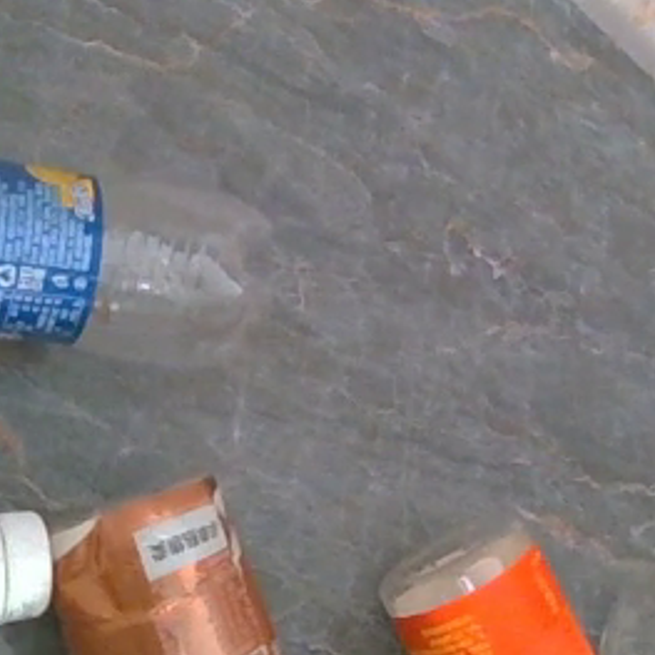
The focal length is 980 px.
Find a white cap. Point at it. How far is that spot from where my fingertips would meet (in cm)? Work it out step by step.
Where the fingertips would meet: at (361, 641), depth ~ 9.4 cm
White cap: at (16, 536), depth ~ 26.9 cm
Forward = object depth - fingertip depth = 26.9 - 9.4 = 17.5 cm
Right of the fingertips ~ -9.3 cm
Down from the fingertips ~ 3.6 cm
Straight-line distance = sqrt(forward**2 + right**2 + down**2) = sqrt(17.5**2 + (-9.3)**2 + 3.6**2) = 20.1 cm
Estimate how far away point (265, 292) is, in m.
0.401
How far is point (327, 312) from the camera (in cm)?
41.2
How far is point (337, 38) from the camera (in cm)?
48.4
